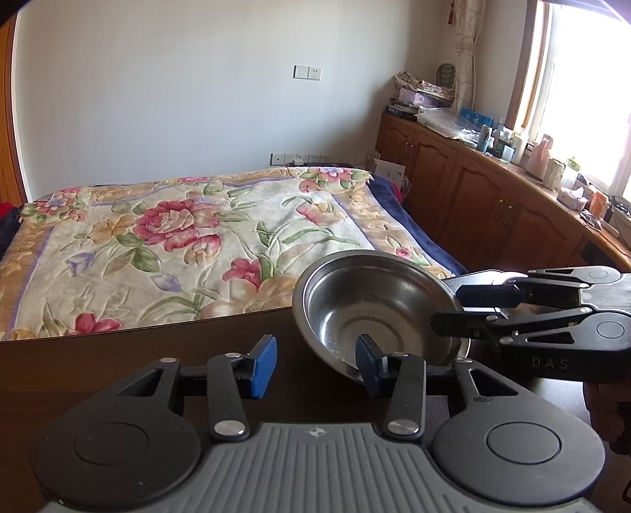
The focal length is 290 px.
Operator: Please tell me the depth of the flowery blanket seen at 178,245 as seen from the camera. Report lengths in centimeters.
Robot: 72.3
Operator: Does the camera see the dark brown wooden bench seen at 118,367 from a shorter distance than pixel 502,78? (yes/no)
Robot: yes
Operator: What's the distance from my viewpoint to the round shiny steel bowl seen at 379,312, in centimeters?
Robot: 22.0
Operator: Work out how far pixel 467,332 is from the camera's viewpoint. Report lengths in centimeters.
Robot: 17.2
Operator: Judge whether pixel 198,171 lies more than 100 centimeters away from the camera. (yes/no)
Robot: yes
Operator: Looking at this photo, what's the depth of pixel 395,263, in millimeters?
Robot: 225
